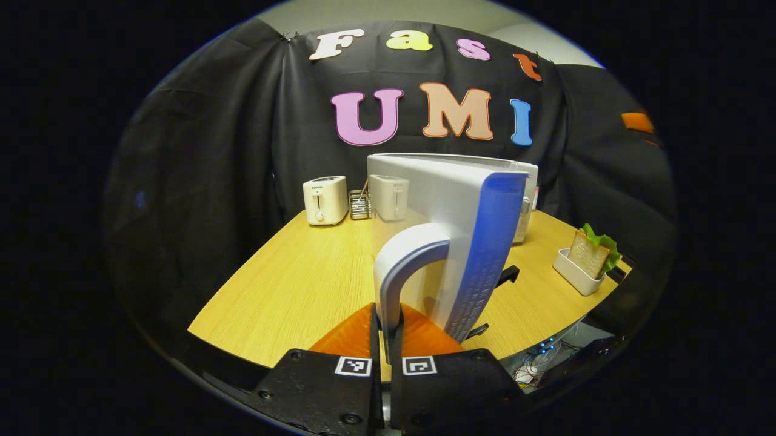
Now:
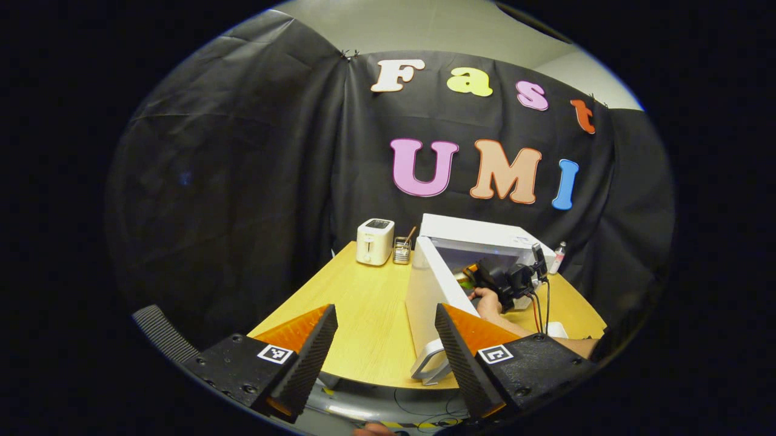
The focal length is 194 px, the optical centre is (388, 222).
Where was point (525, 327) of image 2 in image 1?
[536, 262]
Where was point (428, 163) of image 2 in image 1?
[373, 111]
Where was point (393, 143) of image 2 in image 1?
[333, 99]
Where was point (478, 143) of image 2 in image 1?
[422, 86]
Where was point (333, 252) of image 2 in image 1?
[283, 224]
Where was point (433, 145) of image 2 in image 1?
[375, 94]
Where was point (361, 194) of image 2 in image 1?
[305, 157]
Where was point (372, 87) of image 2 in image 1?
[310, 56]
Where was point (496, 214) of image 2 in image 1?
[455, 151]
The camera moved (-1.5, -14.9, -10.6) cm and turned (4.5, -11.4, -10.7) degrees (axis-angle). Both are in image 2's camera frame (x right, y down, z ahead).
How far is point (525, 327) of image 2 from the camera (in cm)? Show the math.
Match in image 1: (536, 262)
Lens distortion: too large to triangulate
Depth ≈ 37.7 cm
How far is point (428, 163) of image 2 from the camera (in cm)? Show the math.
Match in image 1: (373, 111)
Lens distortion: too large to triangulate
Depth ≈ 80.2 cm
